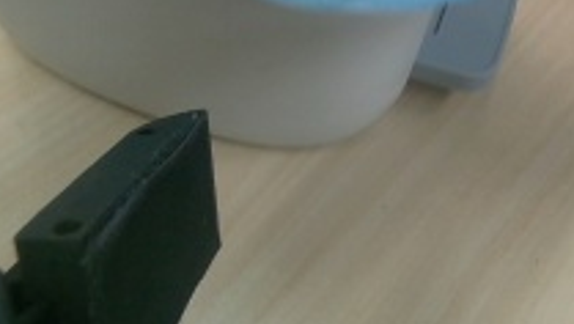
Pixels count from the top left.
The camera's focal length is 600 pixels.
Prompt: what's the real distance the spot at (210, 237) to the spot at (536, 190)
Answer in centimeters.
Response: 17.2

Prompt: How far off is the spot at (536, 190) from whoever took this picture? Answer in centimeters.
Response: 22.8

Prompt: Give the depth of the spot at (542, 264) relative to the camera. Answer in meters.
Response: 0.214

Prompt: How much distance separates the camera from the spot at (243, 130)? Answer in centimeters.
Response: 22.3

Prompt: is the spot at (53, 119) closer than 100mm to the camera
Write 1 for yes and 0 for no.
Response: 0

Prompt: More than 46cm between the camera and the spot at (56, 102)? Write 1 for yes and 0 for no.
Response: 0

